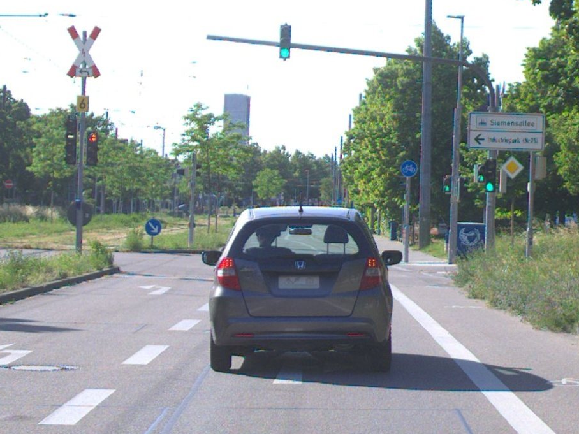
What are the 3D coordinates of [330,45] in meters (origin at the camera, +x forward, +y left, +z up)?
(53.07, -1.00, 4.13)

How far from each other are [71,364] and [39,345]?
3.18 meters

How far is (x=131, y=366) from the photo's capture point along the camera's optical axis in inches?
809

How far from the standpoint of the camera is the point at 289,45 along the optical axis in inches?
2093

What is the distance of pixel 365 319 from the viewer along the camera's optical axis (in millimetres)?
18952

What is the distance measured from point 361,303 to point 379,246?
20.7 inches

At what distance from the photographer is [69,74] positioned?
51.9 metres

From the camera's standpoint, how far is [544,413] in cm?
1609

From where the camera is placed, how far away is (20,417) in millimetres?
15426

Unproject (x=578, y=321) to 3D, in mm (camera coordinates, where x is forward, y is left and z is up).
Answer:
(27507, -3655, -1312)

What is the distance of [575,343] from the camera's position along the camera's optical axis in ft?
82.7

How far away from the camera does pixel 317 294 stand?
748 inches

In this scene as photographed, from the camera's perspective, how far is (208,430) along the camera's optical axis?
14749 mm

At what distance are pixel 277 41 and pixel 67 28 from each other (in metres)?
5.10

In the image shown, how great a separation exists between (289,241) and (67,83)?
1265 inches

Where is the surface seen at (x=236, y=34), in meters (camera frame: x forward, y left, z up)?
(53.01, 1.29, 4.40)
